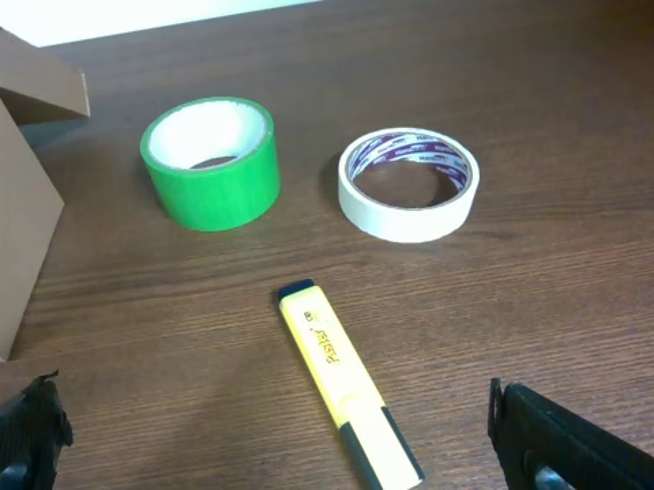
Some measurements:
How much should the hand move up or down, in its own frame, to line up with the yellow highlighter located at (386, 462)? -> I'd say 8.9 centimeters down.
Is the green-edged tape roll still farther away than 30 centimeters along the line the tool tip is pointing? (yes/no) -> no
How far is the yellow highlighter beyond where the jaws currently end, along the gripper axis? -> Around 5.8 centimeters forward.
Does the yellow highlighter appear on the right-hand side relative to the gripper? (yes/no) -> yes
